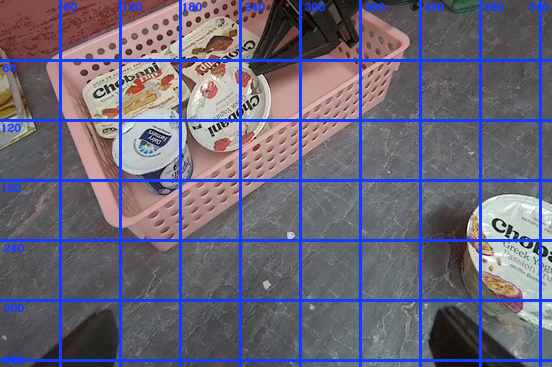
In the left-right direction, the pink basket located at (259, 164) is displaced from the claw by 1.5 cm to the left.
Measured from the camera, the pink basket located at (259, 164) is 32.3 cm away.
